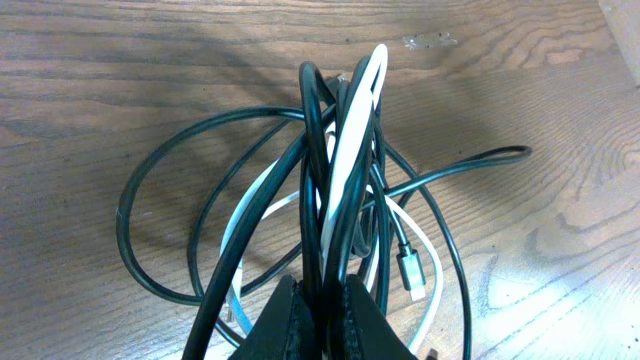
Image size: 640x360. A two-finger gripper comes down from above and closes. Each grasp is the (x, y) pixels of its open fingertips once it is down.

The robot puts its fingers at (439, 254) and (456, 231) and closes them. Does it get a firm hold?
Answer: No

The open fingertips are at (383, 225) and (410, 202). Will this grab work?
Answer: Yes

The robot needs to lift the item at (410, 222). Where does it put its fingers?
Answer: [[409, 253], [428, 228]]

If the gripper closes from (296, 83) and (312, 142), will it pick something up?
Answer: No

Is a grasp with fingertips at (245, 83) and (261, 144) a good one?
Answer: Yes

